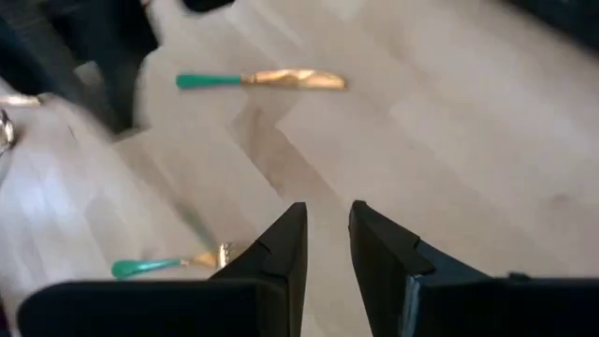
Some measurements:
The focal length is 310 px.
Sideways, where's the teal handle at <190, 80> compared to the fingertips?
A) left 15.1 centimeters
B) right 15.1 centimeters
A)
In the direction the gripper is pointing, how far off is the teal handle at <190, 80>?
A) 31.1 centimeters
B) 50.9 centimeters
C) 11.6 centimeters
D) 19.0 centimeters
A)
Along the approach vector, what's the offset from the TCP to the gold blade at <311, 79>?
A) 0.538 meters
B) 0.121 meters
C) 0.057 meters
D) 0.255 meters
D)
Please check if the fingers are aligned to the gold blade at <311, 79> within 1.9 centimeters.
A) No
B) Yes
A)
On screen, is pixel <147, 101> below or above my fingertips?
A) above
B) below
A)
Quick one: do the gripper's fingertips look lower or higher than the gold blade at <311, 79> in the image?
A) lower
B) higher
A)
